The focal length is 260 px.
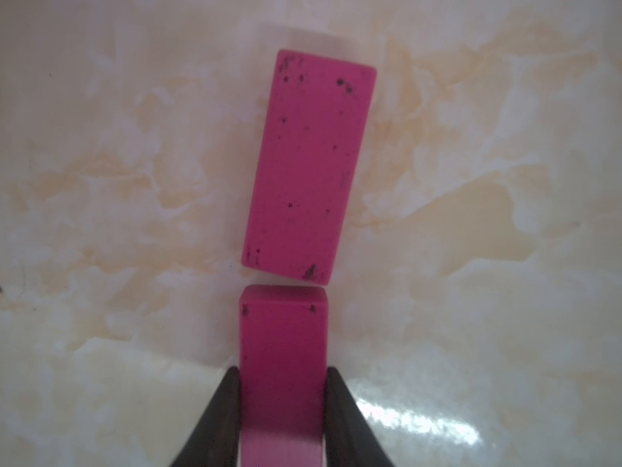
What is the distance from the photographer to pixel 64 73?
0.083 metres

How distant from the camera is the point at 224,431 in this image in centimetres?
6.6

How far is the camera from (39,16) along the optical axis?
0.080 m

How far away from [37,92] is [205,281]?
0.088 meters

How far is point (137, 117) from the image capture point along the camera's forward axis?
0.281ft

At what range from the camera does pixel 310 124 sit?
7.3 centimetres

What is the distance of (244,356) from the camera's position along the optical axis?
3.16 inches

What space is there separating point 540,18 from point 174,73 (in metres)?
0.116

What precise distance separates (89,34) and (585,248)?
180 mm

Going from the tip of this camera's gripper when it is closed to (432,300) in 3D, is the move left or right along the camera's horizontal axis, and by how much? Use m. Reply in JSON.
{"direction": "right", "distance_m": 0.053}

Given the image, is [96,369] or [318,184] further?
[96,369]

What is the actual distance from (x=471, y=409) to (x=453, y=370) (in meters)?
0.016

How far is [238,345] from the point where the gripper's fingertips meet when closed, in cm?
2.0

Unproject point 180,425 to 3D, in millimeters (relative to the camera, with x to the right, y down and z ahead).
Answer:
(-53, 73, 101)

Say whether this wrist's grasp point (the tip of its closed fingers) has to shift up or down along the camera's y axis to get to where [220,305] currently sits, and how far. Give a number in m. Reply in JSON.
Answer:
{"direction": "up", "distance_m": 0.024}

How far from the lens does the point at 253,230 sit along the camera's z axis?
0.252 ft

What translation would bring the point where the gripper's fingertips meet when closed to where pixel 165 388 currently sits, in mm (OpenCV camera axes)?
(-48, 8, 4)

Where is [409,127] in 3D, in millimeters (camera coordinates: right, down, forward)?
(31, -33, 90)

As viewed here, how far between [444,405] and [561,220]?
0.072 m

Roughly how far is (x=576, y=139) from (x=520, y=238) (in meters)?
0.033

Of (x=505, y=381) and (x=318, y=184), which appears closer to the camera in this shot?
(x=318, y=184)

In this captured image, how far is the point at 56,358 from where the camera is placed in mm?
96

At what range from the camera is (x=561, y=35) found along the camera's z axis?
88mm

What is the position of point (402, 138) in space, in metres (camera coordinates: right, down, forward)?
(0.029, -0.029, 0.090)
